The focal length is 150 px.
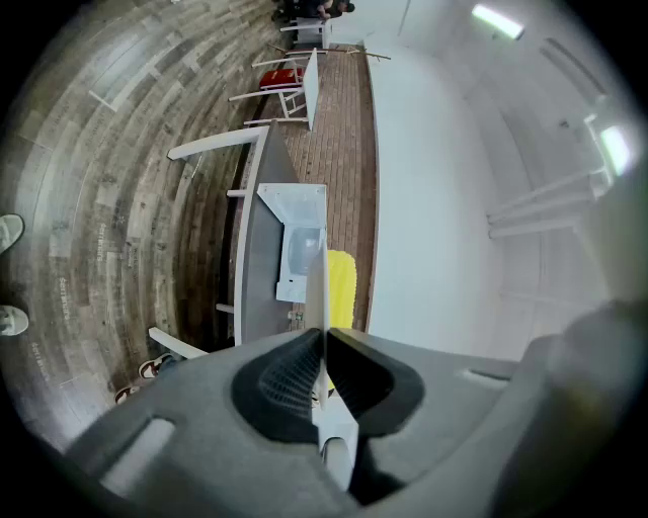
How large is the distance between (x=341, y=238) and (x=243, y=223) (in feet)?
3.095

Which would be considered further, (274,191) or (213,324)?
(213,324)

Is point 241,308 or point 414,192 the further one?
point 414,192

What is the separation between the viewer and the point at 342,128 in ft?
4.540

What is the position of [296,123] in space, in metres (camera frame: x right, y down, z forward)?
(-0.322, -1.504, 1.391)

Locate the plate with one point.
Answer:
(318,293)

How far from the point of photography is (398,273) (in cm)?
119.0

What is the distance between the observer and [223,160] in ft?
3.657

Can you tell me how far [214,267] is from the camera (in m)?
1.222

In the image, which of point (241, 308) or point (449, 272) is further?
point (449, 272)

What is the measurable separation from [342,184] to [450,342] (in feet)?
6.245

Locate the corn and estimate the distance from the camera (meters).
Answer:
(342, 289), 0.161 meters

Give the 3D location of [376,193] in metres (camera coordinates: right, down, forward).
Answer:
(0.489, -0.599, 1.352)

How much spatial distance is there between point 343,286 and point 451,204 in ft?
5.536

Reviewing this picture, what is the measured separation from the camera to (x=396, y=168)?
122.1cm

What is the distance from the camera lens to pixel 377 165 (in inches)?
49.71

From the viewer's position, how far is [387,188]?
3.990 ft

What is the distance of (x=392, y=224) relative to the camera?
1.205 m

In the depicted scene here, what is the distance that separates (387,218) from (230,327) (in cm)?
181.5
